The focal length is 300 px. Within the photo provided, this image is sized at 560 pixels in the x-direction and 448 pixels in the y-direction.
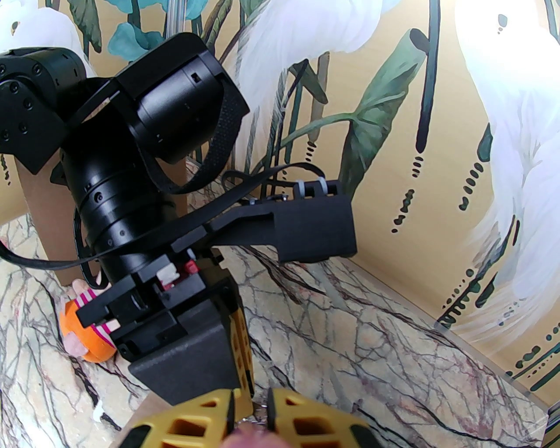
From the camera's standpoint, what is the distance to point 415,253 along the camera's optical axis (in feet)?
1.342

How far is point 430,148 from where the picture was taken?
333 mm

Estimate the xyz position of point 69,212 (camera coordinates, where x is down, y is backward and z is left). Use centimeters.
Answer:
(-1.8, -32.7, 23.7)

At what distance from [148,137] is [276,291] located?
1.089ft

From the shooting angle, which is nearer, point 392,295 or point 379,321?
point 379,321

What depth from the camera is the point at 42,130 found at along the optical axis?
110 mm

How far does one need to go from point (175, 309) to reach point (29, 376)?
327mm

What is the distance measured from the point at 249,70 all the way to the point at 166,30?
0.963 feet

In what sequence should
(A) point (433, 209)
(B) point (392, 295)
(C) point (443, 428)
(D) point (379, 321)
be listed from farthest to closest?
(B) point (392, 295) > (D) point (379, 321) > (A) point (433, 209) > (C) point (443, 428)

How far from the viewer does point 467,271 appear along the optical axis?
34.5 centimetres

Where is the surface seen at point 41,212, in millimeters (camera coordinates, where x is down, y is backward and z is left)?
(-19, -301, 270)

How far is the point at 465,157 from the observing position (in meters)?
0.297

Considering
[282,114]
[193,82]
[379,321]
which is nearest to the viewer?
[193,82]

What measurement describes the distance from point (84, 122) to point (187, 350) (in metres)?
0.139

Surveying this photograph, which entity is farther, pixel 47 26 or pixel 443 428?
pixel 47 26

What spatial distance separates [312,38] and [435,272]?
42.0cm

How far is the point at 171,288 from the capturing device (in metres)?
0.126

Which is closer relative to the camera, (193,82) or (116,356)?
(193,82)

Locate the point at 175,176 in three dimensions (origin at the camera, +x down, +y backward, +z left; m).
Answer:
(-0.069, -0.392, 0.106)

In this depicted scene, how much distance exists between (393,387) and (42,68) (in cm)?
45.6

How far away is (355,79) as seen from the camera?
37.4cm

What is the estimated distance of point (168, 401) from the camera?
126mm

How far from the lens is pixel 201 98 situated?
0.140 m
